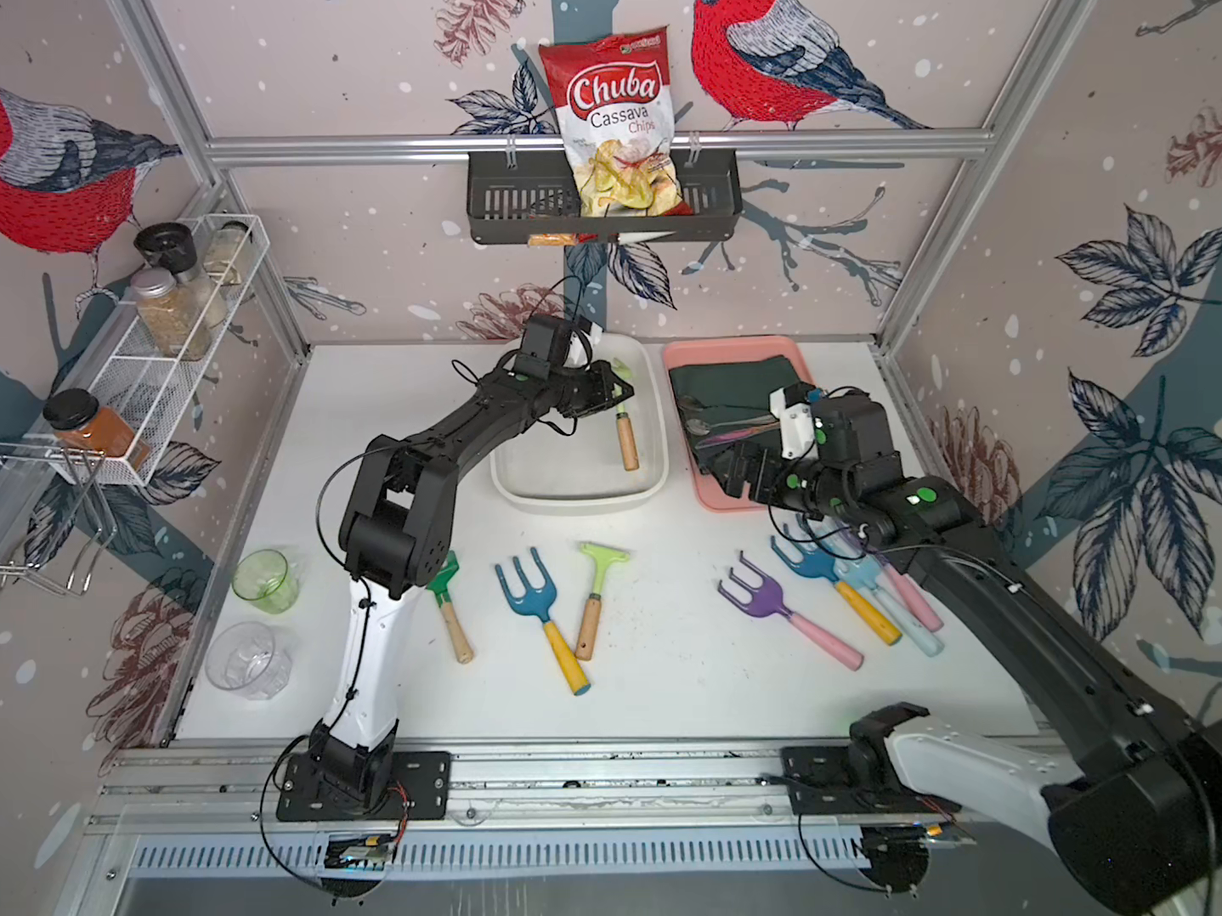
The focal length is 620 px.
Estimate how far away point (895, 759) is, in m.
0.63
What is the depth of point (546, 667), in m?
0.84
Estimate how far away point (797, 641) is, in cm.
86.2
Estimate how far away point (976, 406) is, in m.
1.02
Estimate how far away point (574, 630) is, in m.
0.87
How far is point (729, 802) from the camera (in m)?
0.74
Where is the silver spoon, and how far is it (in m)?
(697, 426), 1.069 m
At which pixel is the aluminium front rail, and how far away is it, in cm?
(496, 789), 75.7 cm
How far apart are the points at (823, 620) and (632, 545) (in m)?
0.29
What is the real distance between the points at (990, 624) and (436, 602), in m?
0.67
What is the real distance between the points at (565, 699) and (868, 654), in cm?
41.9
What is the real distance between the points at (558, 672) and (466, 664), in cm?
12.4
